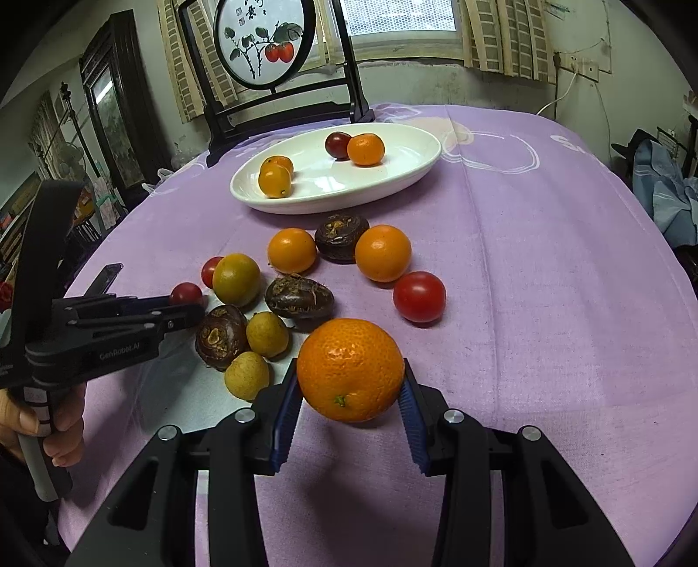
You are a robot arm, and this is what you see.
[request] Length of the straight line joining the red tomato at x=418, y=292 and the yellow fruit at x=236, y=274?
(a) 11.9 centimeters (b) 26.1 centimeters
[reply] a
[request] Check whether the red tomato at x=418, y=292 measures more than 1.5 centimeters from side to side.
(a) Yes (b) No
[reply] a
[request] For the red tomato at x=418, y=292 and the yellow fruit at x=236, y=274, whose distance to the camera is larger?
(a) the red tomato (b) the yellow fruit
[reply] b
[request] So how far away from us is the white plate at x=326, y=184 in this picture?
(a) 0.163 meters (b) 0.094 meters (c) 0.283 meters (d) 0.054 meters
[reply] c
